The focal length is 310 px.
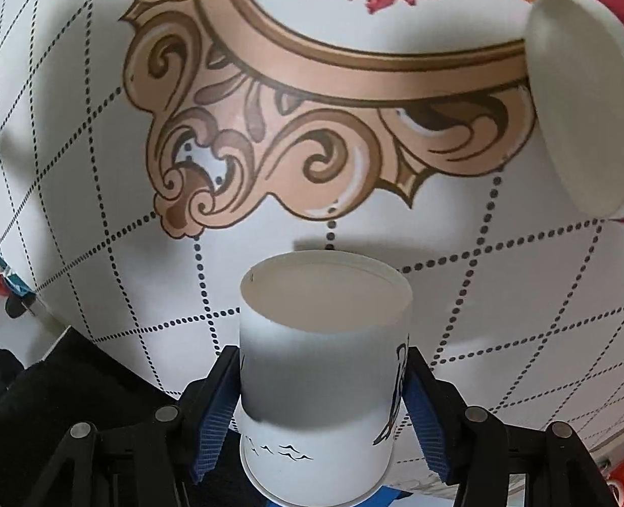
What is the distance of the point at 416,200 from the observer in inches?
4.41

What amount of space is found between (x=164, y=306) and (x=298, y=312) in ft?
0.382

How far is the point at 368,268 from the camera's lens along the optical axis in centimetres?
11.3

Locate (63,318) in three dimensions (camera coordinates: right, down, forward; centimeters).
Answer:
(-21.8, 5.3, 20.3)

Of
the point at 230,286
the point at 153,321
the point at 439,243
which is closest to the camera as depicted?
the point at 439,243

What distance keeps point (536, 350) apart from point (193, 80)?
21.3cm

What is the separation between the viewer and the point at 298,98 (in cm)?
10.1

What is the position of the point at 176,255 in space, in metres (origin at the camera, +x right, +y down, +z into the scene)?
(-0.068, 0.000, 0.145)

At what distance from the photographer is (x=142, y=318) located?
0.580 ft

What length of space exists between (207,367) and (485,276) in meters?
0.175

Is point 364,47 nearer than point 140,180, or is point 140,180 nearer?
point 364,47

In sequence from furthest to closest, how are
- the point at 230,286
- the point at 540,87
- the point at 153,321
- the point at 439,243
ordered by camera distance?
1. the point at 153,321
2. the point at 230,286
3. the point at 439,243
4. the point at 540,87

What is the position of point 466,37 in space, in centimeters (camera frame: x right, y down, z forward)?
(5.2, -7.5, 7.7)

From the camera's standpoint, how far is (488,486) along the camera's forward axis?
0.135 ft

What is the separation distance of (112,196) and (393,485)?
34.5 centimetres

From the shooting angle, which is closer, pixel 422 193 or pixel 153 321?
pixel 422 193

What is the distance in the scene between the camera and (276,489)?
0.328ft

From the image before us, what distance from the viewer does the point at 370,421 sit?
0.087m

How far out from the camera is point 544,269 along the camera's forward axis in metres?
0.113

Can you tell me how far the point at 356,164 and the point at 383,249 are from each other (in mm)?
37

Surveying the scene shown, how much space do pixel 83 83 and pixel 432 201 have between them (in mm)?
171

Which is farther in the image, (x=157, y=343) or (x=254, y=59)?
(x=157, y=343)

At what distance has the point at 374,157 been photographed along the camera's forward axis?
0.107 m
